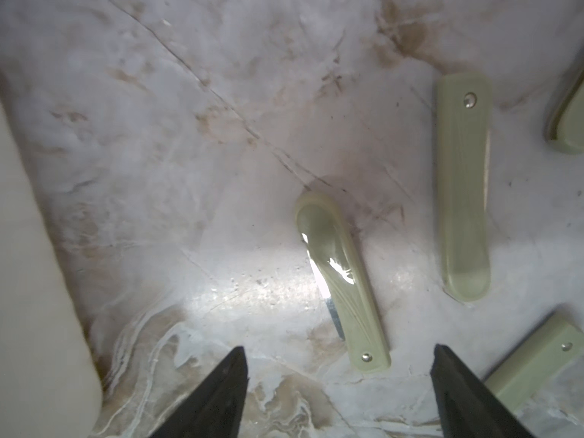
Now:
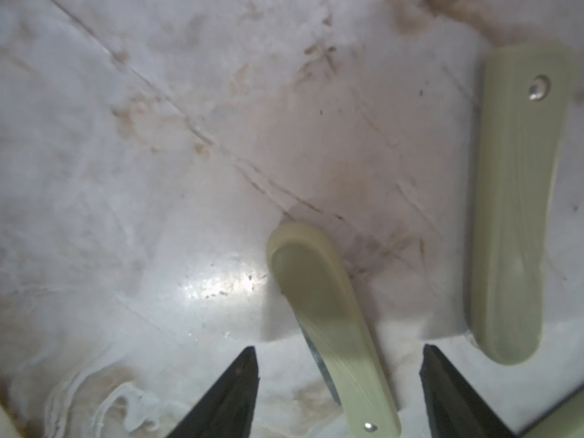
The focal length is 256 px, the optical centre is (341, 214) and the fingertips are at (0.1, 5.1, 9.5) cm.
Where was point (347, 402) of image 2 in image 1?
[349, 335]
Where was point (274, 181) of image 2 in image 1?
[299, 164]
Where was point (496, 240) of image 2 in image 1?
[451, 203]
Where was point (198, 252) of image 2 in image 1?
[244, 215]
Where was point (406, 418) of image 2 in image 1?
[396, 357]
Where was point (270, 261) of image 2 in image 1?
[295, 221]
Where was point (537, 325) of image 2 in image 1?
[487, 270]
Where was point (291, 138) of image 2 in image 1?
[311, 134]
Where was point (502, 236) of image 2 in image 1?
[455, 200]
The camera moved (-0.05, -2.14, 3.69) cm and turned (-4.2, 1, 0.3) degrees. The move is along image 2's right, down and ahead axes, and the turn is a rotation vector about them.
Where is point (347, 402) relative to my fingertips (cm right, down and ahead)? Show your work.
Match in image 1: (349, 335)
Lens distortion: small
Corrected for the turn = (349, 335) rotated by (4.2, -1, -0.3) degrees = (345, 313)
Shift in y = 313 - 402 = -89 px
Pixels from centre = 313 - 214 = 99 px
Depth = (focal length * move down - pixels from centre * move ahead) / shift = (256 * (-2.14) - 99 * 3.69) / (-89) = (-547.84 - 365.31) / (-89) = -913.15 / (-89) = 10.3 cm
Right of the camera ~ 0.2 cm
Down from the camera ~ 7.1 cm
From the fingertips = (right, down, depth) - fingertips = (0.2, 7.1, 10.3) - (0.1, 5.1, 9.5) = (0.1, 2.0, 0.8) cm
Between the fingers? no
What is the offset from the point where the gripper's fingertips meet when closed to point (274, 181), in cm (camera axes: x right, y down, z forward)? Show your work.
Match in image 1: (299, 164)
Lens distortion: small
Corrected for the turn = (299, 164) rotated by (4.2, -1, -0.3) degrees = (293, 144)
Shift in y = 144 - 181 = -37 px
Pixels from centre = 144 - 214 = -70 px
Depth = (focal length * move down - pixels from centre * move ahead) / shift = (256 * (-2.14) - (-70) * 3.69) / (-37) = (-547.84 - (-258.3)) / (-37) = -289.54 / (-37) = 7.8 cm
Right of the camera = (x - centre x) * depth / focal length = (274 - 341) * 7.8 / 256 = -2.0 cm
Down from the camera = (y - centre y) * depth / focal length = (181 - 214) * 7.8 / 256 = -1.0 cm
From the fingertips = (right, down, depth) - fingertips = (-2.0, -1.0, 7.8) - (0.1, 5.1, 9.5) = (-2.1, -6.1, -1.7) cm
Between the fingers? no
